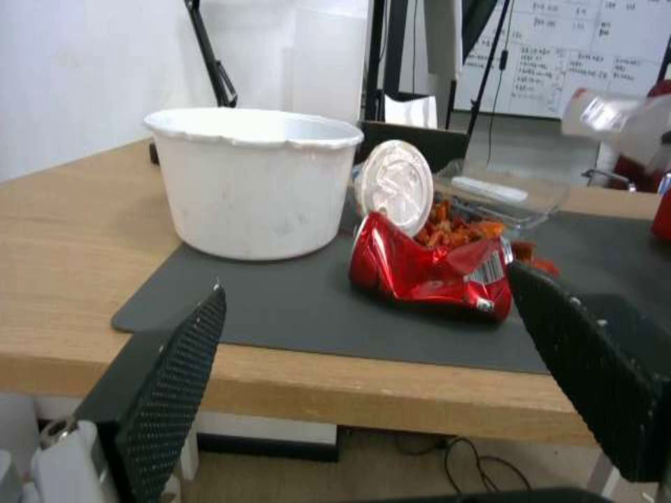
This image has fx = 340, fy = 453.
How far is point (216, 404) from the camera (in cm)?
21.3
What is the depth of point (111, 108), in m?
0.800
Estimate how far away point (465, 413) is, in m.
0.206
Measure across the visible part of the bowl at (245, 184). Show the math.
Physical span ≈ 17.8 cm
Opposite edges: (164, 181), (346, 188)
Apparent span = sqrt((346 - 164)^2 + (188 - 181)^2) = 182 px
